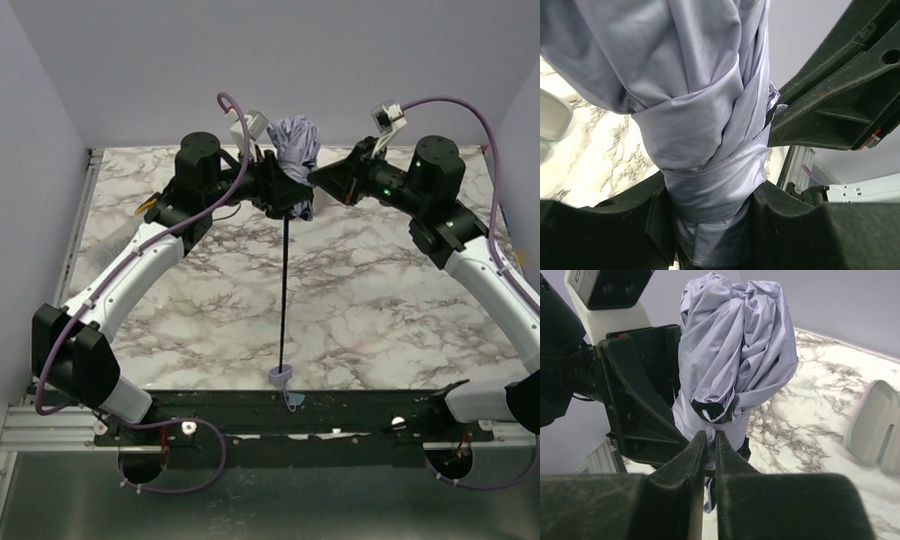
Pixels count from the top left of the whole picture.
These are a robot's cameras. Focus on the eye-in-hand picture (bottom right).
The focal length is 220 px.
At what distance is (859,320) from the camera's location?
53.7 cm

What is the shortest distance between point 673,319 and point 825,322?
0.465m

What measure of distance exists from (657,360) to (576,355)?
8.2 centimetres

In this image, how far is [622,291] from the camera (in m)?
0.155

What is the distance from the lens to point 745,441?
176mm

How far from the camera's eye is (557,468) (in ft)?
2.452

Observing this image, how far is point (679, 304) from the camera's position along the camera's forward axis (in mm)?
704

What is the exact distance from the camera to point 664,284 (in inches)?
25.64

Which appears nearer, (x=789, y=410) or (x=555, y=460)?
(x=789, y=410)

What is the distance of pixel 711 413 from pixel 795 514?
0.108 metres

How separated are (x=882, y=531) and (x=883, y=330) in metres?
0.424

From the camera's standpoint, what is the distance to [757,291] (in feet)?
0.415

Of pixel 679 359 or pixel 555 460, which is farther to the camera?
pixel 555 460

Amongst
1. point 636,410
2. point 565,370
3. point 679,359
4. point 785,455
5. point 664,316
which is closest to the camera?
point 679,359

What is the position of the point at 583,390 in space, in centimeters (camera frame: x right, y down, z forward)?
(-13.6, -1.5, 21.6)

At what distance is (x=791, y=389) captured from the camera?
599 mm

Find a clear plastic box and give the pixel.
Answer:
(878, 425)

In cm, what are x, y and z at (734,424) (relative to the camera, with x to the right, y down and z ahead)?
(0.9, 1.3, 15.0)
